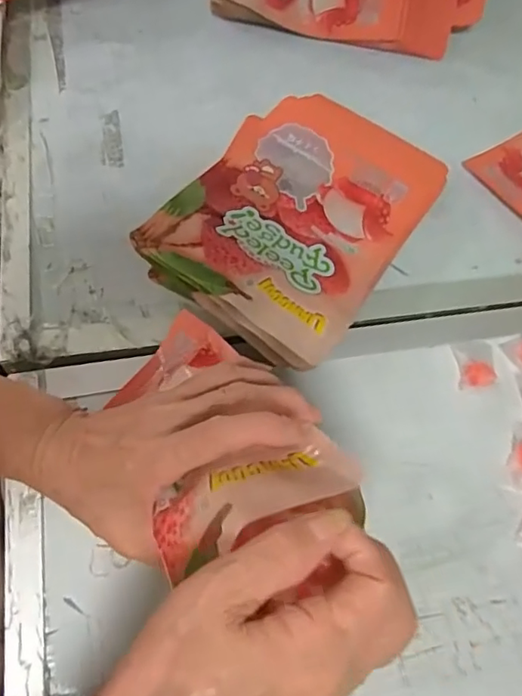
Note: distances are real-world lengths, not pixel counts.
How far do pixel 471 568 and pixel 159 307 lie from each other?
29.5cm

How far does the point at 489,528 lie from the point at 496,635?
66 mm

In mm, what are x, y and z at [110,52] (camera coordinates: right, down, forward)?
(-170, -334, 558)

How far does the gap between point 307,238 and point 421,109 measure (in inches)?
9.39

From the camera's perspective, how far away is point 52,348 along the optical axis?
16.80 inches

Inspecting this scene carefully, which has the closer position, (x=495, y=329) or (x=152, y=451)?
(x=152, y=451)

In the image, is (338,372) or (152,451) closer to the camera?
(152,451)

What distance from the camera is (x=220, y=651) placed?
0.671 ft

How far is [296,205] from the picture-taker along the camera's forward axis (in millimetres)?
471

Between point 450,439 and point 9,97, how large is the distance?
0.526m

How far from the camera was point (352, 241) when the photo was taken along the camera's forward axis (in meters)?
0.468

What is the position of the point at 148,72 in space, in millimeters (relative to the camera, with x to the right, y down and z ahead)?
(-124, -302, 546)

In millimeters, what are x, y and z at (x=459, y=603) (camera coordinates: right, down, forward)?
(129, 166, 415)

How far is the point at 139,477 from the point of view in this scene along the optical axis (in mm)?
275

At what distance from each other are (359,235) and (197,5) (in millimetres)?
372

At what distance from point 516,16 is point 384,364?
508 millimetres

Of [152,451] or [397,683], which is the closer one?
[152,451]

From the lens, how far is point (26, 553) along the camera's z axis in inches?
14.73

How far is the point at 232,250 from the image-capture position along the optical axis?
41.6 cm

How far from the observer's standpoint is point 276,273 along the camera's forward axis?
0.419 m

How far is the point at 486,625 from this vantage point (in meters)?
0.413

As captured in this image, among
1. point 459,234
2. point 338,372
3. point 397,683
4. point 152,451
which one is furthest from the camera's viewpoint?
point 459,234

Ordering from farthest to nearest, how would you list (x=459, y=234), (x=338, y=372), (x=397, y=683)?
(x=459, y=234)
(x=338, y=372)
(x=397, y=683)
